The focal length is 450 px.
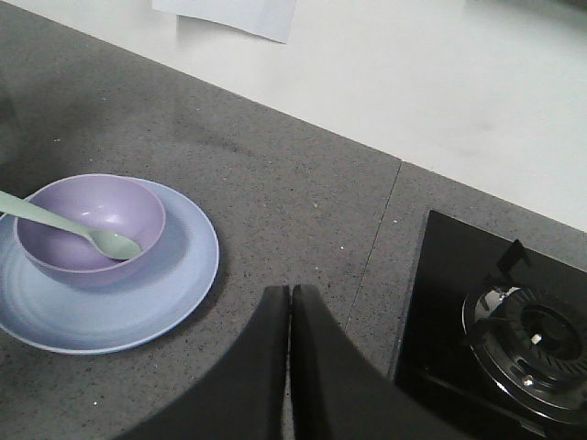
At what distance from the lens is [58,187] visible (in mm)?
484

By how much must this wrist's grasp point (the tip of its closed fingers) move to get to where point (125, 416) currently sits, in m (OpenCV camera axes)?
(-0.141, 0.147, 0.263)

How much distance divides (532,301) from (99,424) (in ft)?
1.523

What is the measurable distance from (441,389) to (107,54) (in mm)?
727

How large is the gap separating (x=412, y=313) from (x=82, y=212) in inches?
15.20

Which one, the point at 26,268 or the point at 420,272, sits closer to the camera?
the point at 26,268

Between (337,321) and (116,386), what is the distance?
0.226 metres

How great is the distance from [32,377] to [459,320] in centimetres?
42.9

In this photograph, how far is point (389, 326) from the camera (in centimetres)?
50.4

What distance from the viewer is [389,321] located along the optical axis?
51.0cm

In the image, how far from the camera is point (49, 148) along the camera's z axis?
594mm

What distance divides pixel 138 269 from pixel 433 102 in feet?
1.578

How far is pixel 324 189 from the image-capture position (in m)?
0.655

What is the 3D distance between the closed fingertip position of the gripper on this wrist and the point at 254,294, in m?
0.386

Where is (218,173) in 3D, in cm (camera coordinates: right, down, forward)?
(-10.5, -4.3, 63.2)

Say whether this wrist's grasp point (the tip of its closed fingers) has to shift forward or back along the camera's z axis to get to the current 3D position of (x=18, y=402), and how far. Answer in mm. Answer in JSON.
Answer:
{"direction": "forward", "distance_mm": 251}

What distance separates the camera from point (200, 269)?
49.3 cm

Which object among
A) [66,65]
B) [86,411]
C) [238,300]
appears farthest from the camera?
[66,65]

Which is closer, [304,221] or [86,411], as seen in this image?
[86,411]

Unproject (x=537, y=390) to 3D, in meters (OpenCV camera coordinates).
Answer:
(0.236, 0.181, 0.447)

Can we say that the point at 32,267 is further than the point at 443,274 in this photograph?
No

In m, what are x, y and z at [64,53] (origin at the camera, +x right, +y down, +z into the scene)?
(-0.382, -0.251, 0.765)

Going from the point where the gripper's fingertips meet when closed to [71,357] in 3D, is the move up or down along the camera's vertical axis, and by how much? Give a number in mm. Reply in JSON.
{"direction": "down", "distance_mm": 106}

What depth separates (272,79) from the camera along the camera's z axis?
75.9 cm

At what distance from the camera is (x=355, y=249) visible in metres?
0.581

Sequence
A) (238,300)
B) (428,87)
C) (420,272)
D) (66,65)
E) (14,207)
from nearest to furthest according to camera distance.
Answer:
1. (14,207)
2. (238,300)
3. (420,272)
4. (428,87)
5. (66,65)

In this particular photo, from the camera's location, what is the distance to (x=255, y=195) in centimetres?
61.5
